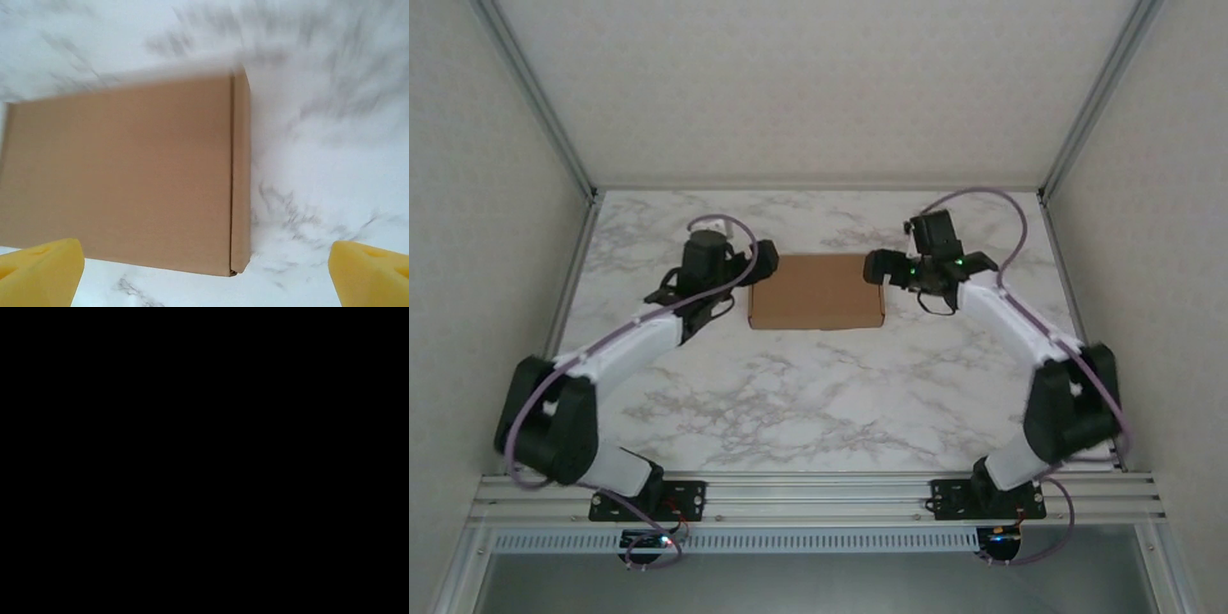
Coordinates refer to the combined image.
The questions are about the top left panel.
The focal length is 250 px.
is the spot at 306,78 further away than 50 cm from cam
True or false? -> False.
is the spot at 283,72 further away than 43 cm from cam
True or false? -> False.
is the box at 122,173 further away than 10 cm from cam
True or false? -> True.
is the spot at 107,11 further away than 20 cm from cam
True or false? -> True.
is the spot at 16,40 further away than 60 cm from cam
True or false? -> False.
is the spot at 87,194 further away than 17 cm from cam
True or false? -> True.
